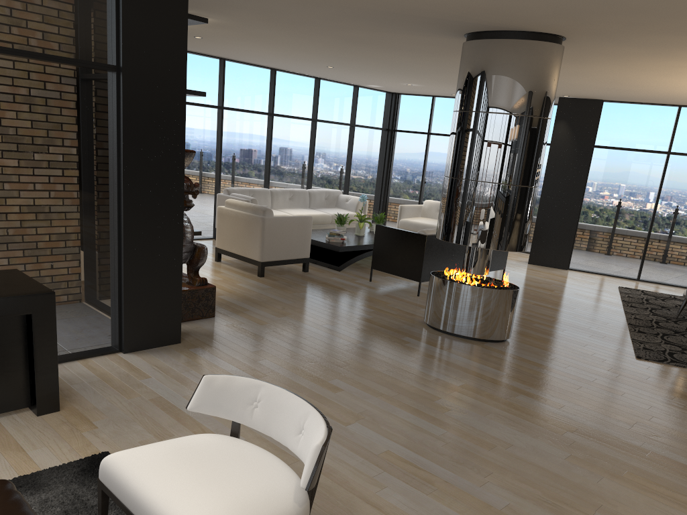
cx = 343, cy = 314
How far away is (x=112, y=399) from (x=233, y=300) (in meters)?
2.58

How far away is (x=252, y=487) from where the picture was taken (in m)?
2.19

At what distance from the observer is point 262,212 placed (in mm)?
7229

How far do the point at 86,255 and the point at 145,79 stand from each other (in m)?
1.29

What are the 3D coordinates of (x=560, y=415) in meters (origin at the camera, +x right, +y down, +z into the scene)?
(1.54, 0.72, 4.20)

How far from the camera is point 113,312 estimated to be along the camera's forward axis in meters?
4.47

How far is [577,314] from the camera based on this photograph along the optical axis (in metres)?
7.13

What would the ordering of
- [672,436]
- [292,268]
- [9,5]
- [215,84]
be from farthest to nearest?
[215,84] > [292,268] > [672,436] > [9,5]

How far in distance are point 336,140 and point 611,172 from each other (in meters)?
4.78

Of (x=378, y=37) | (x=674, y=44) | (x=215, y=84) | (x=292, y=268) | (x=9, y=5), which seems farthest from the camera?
(x=215, y=84)

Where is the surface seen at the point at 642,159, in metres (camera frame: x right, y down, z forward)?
(4.71, -2.44, 9.33)

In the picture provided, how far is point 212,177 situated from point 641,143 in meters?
6.76

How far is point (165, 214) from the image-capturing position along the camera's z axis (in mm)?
4450

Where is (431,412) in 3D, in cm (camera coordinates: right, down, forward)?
(60, 67, 403)

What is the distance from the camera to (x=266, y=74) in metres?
9.55

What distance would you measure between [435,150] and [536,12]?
7519 millimetres

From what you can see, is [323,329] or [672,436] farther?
[323,329]

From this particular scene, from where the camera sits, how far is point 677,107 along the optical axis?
9.00 meters

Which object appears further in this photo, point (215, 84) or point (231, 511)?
point (215, 84)

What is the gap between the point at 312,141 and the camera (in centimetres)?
1057

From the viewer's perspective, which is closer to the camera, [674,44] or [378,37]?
[674,44]

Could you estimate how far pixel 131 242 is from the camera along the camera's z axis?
14.2 ft

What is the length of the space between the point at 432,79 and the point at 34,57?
6503 millimetres
